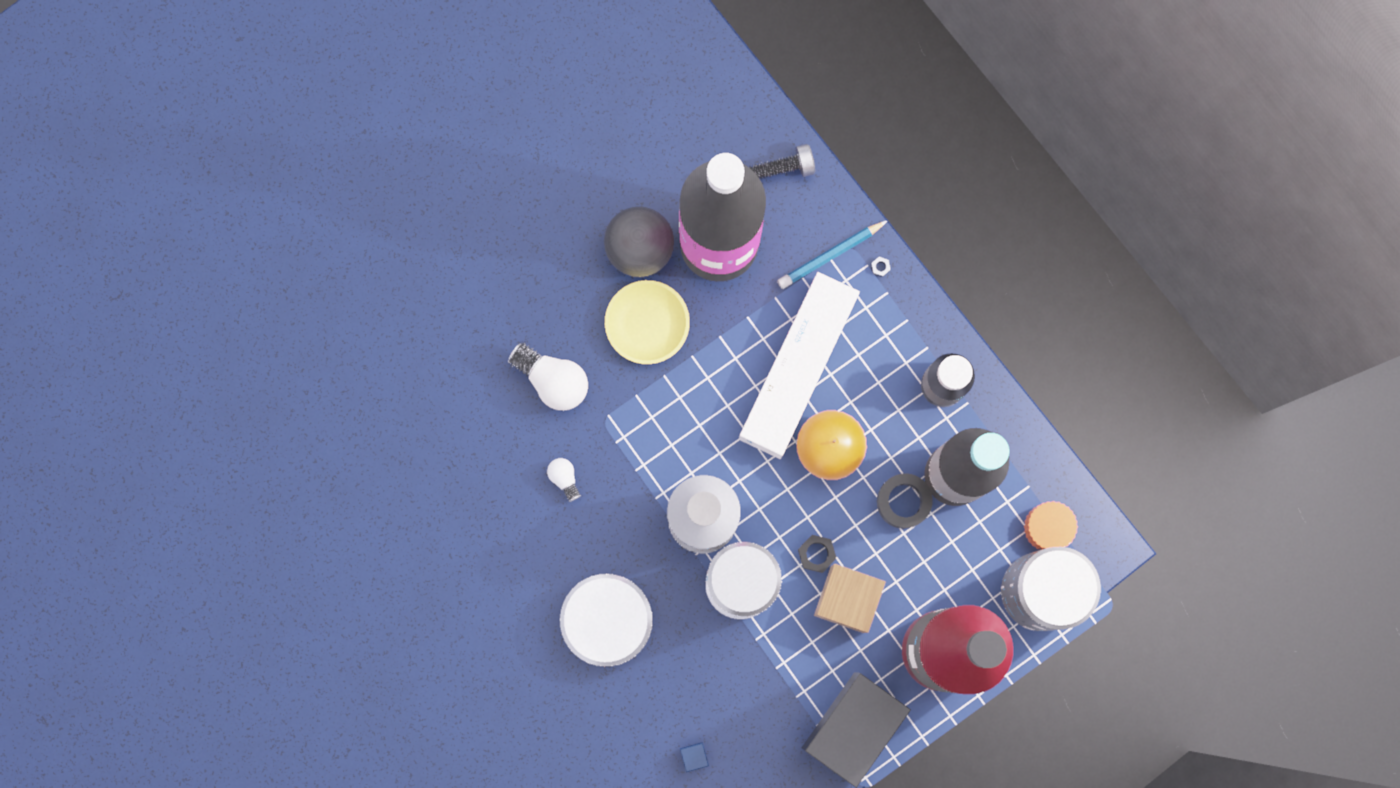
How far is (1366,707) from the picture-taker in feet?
8.604

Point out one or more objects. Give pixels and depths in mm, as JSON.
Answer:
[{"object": "bulb", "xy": [564, 477], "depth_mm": 1983}, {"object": "box", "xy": [856, 729], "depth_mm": 1909}]

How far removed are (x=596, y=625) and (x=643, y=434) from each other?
19.0cm

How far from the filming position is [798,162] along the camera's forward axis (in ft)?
6.638

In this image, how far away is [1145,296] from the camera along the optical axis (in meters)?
2.685

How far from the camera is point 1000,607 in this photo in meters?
1.992

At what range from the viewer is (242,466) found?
2.003 metres

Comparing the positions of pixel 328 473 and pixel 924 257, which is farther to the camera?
pixel 924 257

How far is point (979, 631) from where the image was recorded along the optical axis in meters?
1.721

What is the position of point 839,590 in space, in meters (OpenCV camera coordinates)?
(0.129, 0.181, 1.943)

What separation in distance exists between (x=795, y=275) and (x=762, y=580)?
1.047 ft

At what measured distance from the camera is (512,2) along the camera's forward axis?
6.766 ft

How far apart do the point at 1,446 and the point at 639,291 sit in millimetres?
624

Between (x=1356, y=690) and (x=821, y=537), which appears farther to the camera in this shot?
(x=1356, y=690)

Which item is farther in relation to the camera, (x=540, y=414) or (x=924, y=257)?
(x=924, y=257)

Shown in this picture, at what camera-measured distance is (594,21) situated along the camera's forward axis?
6.761 feet

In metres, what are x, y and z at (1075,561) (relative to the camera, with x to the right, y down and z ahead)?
(0.336, 0.150, 1.888)

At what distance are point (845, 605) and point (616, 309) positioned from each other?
0.357 metres
